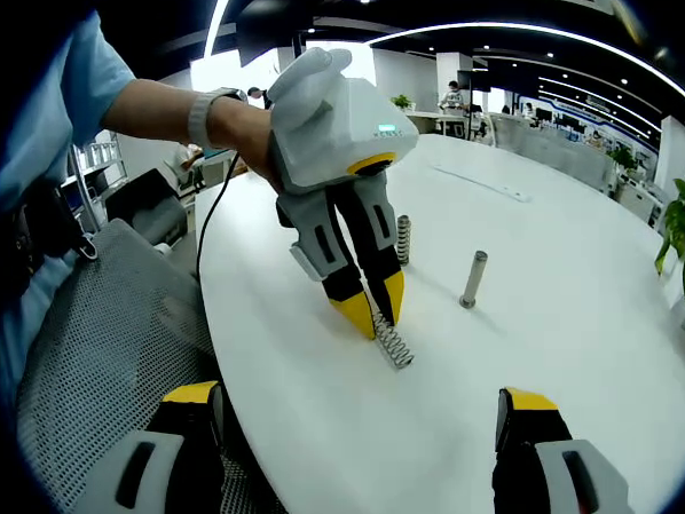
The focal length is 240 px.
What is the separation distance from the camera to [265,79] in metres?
3.05

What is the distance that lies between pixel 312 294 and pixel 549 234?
0.39 m

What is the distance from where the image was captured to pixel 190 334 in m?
0.23

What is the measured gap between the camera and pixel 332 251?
16.8 centimetres

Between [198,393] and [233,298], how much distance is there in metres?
0.19

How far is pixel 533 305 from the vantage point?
195 mm

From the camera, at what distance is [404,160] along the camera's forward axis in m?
0.64

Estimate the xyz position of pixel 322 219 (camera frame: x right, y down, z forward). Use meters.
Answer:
(-0.014, -0.026, 0.163)

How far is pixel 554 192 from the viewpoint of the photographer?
1.449ft

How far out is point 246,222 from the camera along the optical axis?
16.64 inches

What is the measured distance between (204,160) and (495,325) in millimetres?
2550

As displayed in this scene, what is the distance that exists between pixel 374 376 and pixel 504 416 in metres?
0.11

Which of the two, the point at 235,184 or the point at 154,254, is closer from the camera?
the point at 154,254

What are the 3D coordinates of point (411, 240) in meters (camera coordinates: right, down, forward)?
(0.091, -0.022, 0.310)

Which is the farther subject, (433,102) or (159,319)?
(433,102)

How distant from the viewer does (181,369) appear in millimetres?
181

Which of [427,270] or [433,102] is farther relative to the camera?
[433,102]
